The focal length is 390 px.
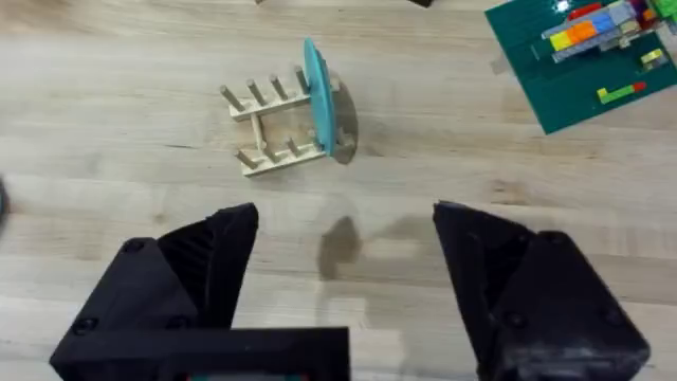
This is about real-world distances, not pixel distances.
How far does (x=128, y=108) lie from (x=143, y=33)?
0.320 feet

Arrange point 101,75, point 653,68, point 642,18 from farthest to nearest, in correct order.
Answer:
1. point 101,75
2. point 653,68
3. point 642,18

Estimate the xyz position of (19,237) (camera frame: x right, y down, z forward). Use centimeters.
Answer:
(-37.0, 6.0, 44.2)

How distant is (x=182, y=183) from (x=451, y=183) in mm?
301

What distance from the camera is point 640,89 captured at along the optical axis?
41.1 cm

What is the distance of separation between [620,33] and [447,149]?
0.625ft

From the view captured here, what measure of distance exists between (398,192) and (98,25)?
42.3cm

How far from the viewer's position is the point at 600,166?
0.413 meters

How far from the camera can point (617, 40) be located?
38.3 centimetres

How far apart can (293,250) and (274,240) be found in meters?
0.024

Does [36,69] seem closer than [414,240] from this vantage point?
No

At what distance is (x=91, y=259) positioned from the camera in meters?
0.432

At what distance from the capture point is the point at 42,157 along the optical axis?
45.7cm

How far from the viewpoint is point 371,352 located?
1.300 ft

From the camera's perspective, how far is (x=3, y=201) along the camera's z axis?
0.450 meters

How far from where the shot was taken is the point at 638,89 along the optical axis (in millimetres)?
410

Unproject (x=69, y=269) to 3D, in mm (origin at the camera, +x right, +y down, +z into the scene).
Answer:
(-306, 94, 432)

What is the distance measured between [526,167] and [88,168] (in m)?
0.496

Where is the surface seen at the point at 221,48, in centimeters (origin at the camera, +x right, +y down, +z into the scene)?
(-14.6, -16.5, 46.5)

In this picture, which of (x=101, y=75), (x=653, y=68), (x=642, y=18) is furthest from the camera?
(x=101, y=75)

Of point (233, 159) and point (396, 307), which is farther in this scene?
point (233, 159)

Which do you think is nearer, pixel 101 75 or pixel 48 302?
pixel 48 302

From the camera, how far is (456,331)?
1.295 ft
